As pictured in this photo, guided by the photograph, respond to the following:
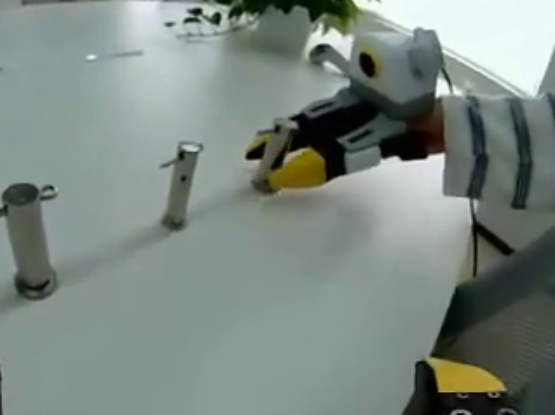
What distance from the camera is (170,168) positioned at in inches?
12.21

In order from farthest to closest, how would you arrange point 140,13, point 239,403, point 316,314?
point 140,13 > point 316,314 > point 239,403

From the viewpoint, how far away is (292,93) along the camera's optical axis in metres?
0.595

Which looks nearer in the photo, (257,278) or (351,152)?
(257,278)

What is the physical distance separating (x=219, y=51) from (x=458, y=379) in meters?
0.730

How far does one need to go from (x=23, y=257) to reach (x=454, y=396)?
0.635 ft

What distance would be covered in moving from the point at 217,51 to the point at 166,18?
0.332m

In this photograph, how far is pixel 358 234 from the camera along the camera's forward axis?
32.1 cm

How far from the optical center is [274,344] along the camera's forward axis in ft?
0.669

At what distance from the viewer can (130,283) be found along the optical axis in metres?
0.202

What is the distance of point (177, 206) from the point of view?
0.242m

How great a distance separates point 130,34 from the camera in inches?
25.94

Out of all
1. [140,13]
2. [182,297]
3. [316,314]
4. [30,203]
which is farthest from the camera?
[140,13]

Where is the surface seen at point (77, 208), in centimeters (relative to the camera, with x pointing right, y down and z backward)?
(-14.1, 0.1, -23.4)

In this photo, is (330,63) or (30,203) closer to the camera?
(30,203)

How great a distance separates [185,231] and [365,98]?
0.212 m

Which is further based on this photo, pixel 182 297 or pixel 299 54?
pixel 299 54

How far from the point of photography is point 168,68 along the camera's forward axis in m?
0.527

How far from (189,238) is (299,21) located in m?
0.783

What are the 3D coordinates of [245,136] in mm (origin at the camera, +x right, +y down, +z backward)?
(-35, -79, -405)

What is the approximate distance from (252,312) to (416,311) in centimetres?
13.4

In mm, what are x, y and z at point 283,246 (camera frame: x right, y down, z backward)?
(5, 29, -276)

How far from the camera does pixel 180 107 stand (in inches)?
16.46
